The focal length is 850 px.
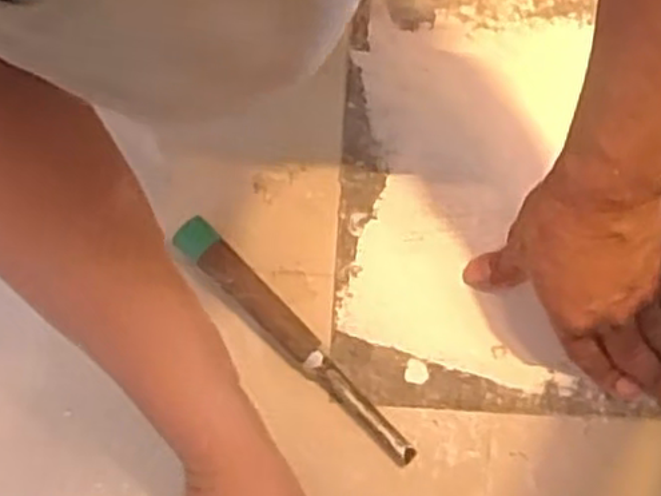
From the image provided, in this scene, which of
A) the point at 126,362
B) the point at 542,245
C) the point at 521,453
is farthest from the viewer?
the point at 521,453

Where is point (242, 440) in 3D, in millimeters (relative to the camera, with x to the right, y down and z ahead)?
(-43, 94, 422)

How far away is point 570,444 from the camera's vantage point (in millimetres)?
533

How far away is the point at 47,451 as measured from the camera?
54.4cm

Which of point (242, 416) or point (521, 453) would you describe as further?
point (521, 453)

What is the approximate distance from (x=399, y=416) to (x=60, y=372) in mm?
219

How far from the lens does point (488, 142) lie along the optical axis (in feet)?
1.870

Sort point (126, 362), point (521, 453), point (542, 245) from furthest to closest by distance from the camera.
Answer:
point (521, 453), point (542, 245), point (126, 362)

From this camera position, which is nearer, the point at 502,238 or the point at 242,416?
the point at 242,416

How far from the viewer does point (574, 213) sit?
439 millimetres

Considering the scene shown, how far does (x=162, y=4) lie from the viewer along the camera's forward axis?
0.219 metres

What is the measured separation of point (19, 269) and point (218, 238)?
17.2 cm

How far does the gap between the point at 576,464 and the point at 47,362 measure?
0.342 metres

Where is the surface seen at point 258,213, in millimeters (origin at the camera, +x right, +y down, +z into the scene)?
(-48, -23, 563)

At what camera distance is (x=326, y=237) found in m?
0.563

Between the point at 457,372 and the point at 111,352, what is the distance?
0.228 metres

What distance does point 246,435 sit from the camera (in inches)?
16.67

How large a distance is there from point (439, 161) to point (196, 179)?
0.535 ft

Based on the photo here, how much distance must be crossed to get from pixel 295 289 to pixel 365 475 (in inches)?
4.91

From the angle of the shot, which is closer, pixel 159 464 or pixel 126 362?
pixel 126 362

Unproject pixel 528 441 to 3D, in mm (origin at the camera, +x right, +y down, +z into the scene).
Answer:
(124, 121, 533)

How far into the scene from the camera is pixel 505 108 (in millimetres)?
573

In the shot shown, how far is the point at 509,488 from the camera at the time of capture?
1.731ft
